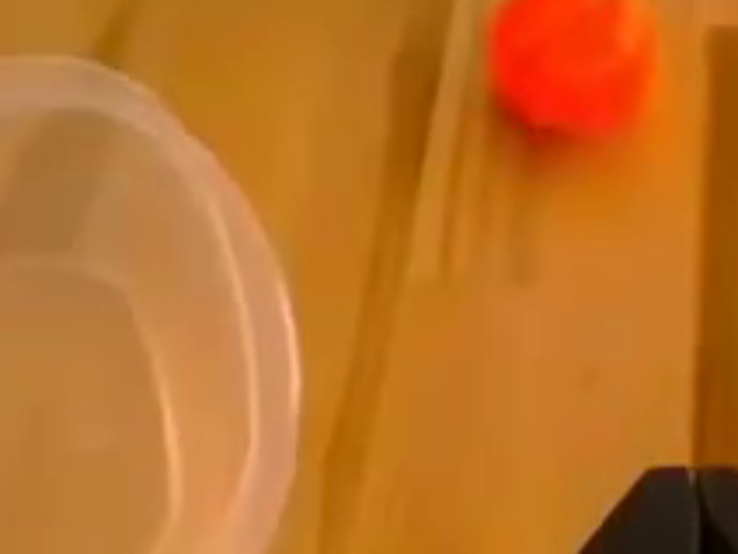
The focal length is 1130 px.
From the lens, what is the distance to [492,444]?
303 millimetres

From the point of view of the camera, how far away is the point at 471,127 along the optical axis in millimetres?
359

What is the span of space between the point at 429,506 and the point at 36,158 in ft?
0.524

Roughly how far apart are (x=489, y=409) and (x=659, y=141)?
0.109m

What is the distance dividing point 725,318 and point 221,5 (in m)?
0.194

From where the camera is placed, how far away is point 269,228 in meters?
0.343

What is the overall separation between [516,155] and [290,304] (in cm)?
8.5

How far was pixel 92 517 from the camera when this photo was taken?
0.302m

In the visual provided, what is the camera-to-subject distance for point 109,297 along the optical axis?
0.334 metres

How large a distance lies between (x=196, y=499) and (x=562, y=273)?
119 mm

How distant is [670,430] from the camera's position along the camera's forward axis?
11.86 inches

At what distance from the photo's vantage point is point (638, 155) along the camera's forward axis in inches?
13.77

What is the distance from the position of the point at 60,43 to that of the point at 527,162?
152 mm

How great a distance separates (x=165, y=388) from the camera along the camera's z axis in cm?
31.9

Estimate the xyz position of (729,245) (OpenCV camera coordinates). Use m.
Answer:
(0.109, -0.010, 0.331)

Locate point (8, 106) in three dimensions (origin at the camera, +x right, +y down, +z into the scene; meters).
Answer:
(-0.106, -0.051, 0.371)

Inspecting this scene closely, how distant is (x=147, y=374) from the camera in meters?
0.321

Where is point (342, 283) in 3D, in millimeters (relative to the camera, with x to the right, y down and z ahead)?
(-6, 2, 332)
